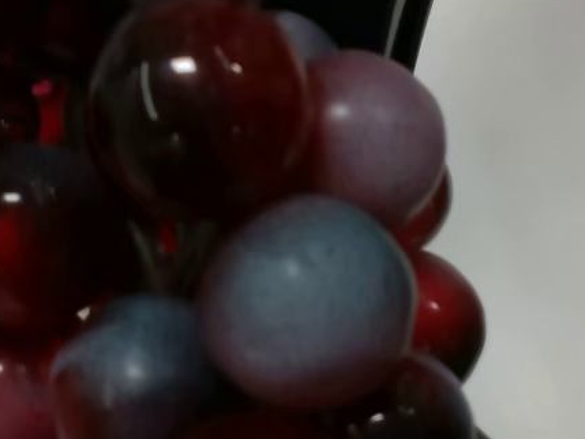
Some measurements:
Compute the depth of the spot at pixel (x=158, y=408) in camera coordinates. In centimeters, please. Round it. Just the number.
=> 7
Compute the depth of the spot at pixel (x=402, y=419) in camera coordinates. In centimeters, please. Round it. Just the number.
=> 8
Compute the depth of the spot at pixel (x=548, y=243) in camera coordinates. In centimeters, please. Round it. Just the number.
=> 36
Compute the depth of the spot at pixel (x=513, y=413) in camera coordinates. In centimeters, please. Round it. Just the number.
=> 36
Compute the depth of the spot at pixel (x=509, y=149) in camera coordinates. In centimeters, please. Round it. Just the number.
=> 37
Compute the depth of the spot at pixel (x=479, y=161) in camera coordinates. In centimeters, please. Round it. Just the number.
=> 37
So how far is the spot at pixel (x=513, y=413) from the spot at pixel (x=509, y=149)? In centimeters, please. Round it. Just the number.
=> 11
